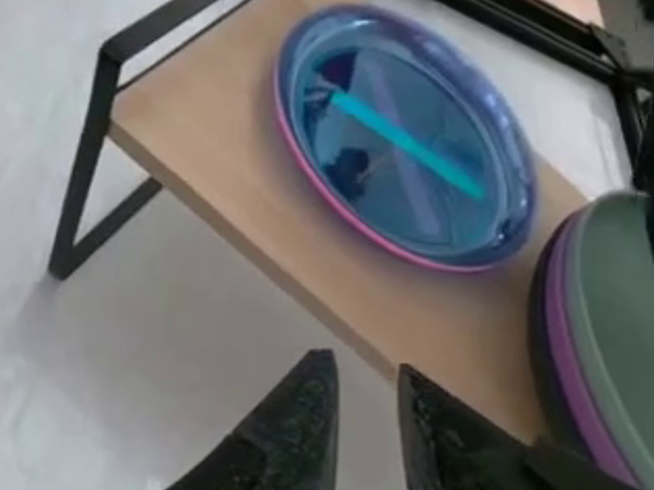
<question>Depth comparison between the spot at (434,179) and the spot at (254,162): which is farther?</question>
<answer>The more distant is the spot at (434,179).</answer>
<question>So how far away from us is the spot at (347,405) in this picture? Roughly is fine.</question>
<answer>The spot at (347,405) sits about 17 inches away.</answer>
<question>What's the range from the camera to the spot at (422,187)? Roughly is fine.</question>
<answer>The camera is 13 inches from the spot at (422,187).</answer>
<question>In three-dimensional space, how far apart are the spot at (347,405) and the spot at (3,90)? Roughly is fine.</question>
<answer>Around 12 inches.</answer>
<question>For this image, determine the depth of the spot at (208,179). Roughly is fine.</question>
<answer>Roughly 11 inches from the viewpoint.</answer>
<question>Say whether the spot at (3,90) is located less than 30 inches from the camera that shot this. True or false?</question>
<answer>true</answer>
